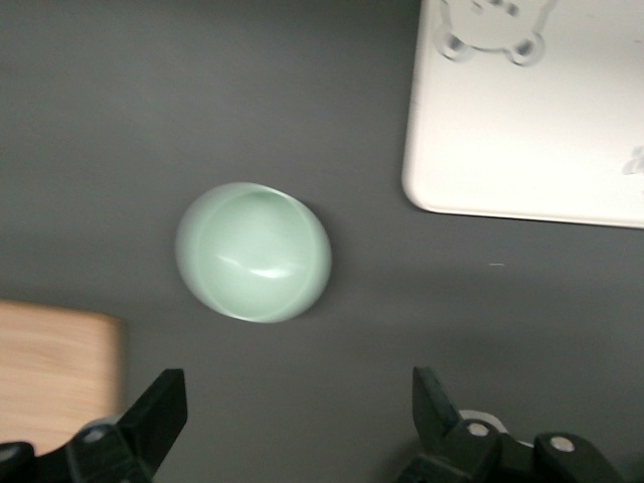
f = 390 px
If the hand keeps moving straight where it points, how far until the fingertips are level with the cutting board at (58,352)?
27.8 centimeters
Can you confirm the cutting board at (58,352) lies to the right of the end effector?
No
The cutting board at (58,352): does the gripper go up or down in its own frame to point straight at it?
Down
